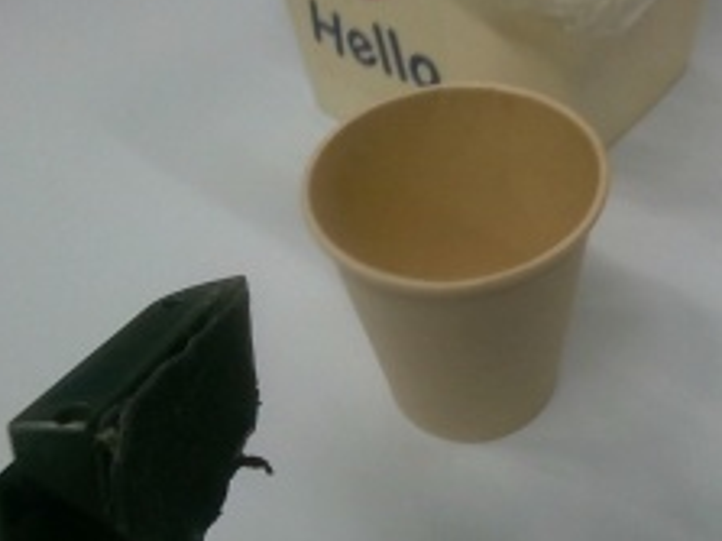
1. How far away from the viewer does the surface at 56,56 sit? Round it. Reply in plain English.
Roughly 0.41 metres.
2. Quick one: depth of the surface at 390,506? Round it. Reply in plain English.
Estimated at 0.20 metres.
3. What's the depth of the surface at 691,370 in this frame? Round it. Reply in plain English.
It's about 0.21 metres away.
